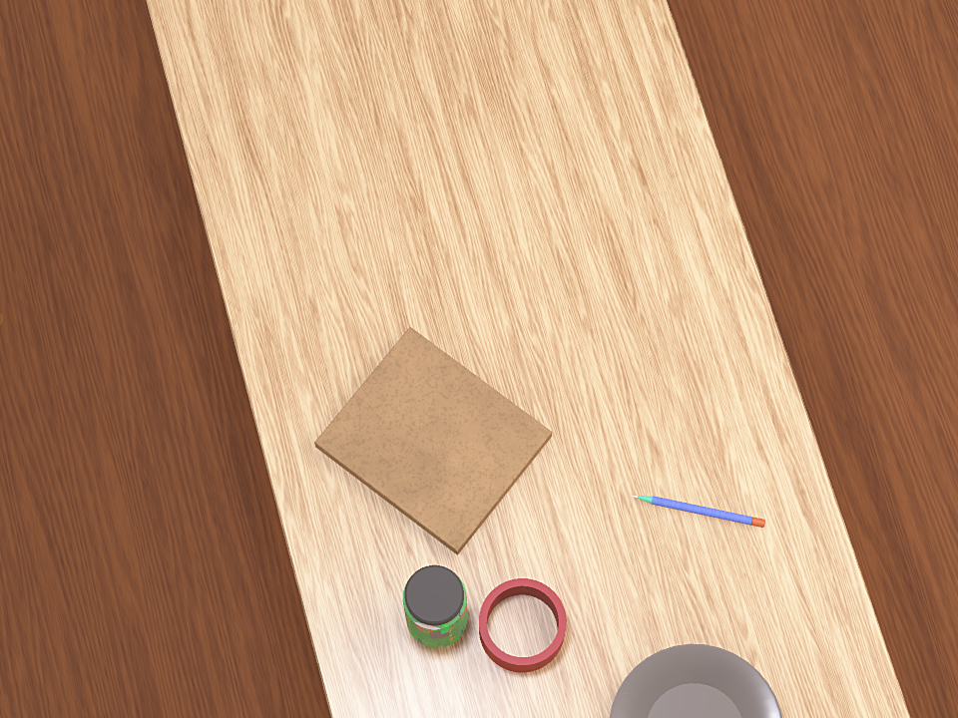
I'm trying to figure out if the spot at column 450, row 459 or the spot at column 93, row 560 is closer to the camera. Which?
the spot at column 450, row 459
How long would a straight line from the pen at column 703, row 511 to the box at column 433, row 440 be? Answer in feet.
1.0 feet
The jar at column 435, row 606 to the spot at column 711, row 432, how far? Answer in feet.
1.3 feet
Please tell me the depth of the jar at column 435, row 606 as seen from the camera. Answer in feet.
7.2 feet
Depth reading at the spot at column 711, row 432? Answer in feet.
7.8 feet
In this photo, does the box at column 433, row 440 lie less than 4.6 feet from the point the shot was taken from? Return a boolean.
false
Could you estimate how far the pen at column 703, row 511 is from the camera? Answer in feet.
7.7 feet
